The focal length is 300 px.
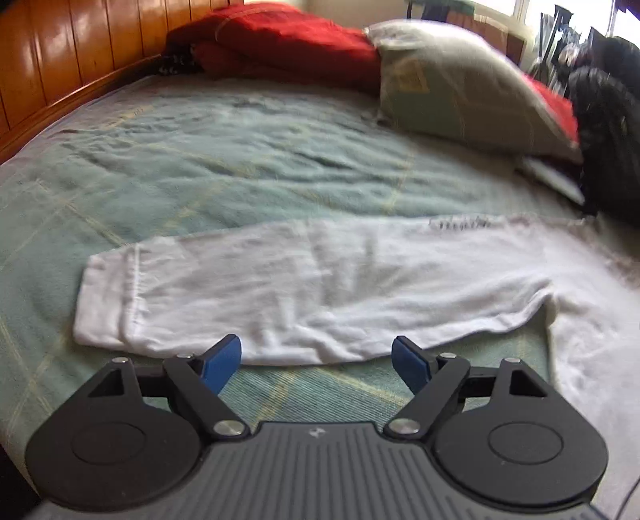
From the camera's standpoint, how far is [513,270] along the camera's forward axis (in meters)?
0.253

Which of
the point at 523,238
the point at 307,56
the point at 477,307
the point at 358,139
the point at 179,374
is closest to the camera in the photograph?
the point at 179,374

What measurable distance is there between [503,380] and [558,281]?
0.890 ft

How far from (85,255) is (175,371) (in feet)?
0.684

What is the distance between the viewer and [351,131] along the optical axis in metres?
0.423

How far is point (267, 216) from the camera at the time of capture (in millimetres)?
259

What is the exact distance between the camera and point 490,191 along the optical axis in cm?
36.4

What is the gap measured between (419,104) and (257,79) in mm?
411

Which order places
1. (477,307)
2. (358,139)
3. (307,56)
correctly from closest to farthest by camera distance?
(477,307)
(358,139)
(307,56)

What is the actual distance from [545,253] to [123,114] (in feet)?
2.484

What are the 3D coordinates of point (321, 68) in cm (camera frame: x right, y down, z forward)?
(0.9, -46.0, 57.1)

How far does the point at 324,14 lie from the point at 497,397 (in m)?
2.570

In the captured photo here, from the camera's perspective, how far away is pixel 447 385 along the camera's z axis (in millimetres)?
75

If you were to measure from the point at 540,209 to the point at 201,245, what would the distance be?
459 mm

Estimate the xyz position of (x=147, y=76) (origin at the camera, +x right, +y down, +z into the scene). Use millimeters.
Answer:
(-539, -614, 688)

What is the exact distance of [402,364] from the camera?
12.6cm

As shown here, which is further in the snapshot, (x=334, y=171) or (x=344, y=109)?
(x=344, y=109)

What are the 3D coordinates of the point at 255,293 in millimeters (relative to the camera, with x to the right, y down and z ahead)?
(-43, 17, 205)

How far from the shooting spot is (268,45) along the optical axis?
1.827ft

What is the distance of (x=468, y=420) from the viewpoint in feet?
0.182

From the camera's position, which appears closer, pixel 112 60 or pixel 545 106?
pixel 545 106

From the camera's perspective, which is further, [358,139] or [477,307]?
[358,139]

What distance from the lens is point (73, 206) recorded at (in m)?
0.249
